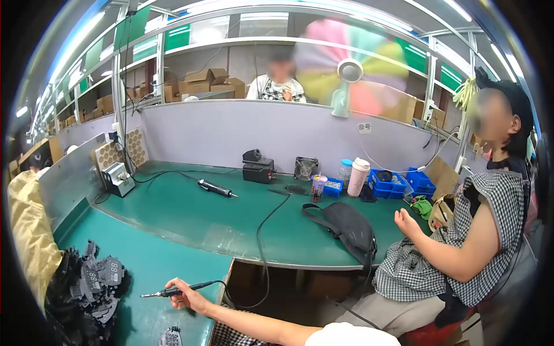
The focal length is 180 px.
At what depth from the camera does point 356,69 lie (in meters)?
0.497

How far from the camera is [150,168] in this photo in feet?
3.093

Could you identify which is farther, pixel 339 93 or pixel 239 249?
pixel 339 93

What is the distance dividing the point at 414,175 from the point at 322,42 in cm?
92.4

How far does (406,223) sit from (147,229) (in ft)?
3.128

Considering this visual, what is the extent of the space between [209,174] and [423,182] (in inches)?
50.90

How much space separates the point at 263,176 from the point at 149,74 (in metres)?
3.849

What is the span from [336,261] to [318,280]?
15.64 inches

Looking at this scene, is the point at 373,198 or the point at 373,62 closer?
the point at 373,62

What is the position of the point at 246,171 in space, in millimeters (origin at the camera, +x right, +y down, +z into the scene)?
(-165, -43, 905)

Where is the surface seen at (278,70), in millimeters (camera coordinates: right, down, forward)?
(-1, -783, 1097)

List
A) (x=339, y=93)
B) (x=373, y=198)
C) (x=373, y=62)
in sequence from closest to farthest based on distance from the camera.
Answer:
(x=373, y=62) < (x=339, y=93) < (x=373, y=198)

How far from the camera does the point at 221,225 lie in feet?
2.110

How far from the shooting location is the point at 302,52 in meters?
0.573

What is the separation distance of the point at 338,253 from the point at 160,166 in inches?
45.05

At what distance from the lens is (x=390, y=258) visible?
48.2 centimetres

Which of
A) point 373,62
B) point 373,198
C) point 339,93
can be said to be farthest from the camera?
point 373,198

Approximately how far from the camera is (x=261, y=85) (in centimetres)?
132.2

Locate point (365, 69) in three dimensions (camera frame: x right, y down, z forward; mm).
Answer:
(308, -394, 489)

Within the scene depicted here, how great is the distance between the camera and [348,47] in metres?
0.442

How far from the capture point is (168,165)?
3.317ft

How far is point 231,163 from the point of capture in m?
1.061
